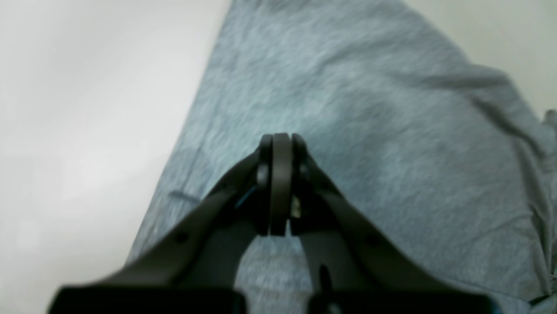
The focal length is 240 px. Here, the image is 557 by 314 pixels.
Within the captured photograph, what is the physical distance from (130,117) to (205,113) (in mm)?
52

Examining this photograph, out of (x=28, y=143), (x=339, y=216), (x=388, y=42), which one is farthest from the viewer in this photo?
(x=388, y=42)

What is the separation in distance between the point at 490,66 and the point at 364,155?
18.6 centimetres

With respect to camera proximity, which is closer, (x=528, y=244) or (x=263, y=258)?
(x=263, y=258)

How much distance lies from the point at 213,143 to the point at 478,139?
27.8 cm

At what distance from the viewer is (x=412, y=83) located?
230mm

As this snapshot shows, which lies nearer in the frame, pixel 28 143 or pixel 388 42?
pixel 28 143

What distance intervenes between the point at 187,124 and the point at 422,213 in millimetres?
235

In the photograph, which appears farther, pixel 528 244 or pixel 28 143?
pixel 528 244

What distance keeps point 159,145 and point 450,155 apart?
27.5 centimetres

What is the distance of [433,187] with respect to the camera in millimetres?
241

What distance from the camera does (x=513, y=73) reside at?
0.876 feet

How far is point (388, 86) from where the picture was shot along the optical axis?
224 millimetres

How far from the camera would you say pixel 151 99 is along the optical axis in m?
0.17

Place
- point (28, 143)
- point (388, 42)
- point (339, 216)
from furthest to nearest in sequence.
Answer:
point (388, 42), point (28, 143), point (339, 216)

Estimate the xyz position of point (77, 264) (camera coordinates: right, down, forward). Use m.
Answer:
(-0.143, 0.073, 0.162)

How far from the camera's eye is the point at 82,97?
16.2cm

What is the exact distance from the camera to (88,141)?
0.537 feet

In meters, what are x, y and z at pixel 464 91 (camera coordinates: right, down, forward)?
(0.193, -0.072, 0.248)

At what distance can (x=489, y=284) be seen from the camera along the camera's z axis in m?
0.26

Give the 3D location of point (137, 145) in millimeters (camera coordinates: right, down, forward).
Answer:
(-106, -11, 171)

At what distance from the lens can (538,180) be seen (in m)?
0.28

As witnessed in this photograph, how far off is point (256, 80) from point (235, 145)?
0.06 metres
